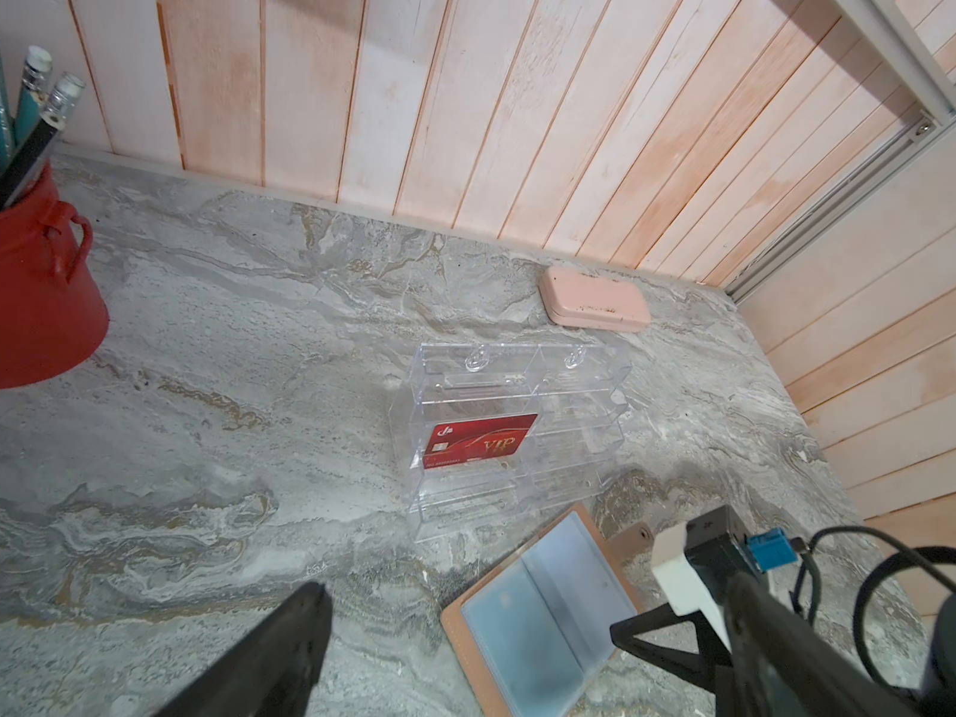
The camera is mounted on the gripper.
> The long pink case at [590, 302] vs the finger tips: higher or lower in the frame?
Higher.
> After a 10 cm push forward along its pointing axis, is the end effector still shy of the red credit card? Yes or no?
Yes.
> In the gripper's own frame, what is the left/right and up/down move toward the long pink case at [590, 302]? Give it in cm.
right by 8.1 / down by 7.2
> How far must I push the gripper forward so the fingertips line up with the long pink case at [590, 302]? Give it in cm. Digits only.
42.0
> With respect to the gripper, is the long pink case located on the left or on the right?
right
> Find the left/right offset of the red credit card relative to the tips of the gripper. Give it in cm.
left by 3.6
